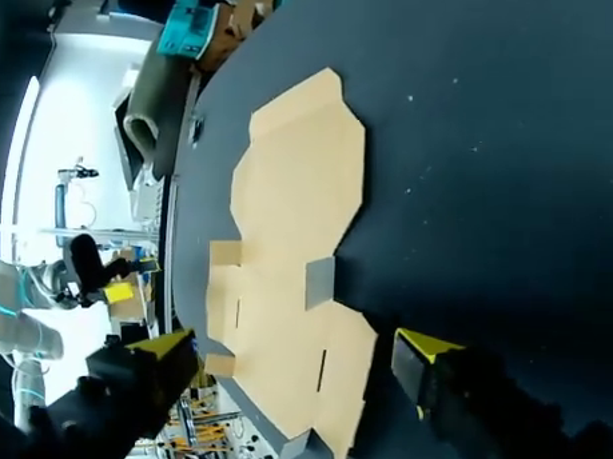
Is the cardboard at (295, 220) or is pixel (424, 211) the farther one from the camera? the cardboard at (295, 220)
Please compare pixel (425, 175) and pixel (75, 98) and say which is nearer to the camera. pixel (425, 175)
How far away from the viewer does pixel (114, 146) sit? 100.8 in
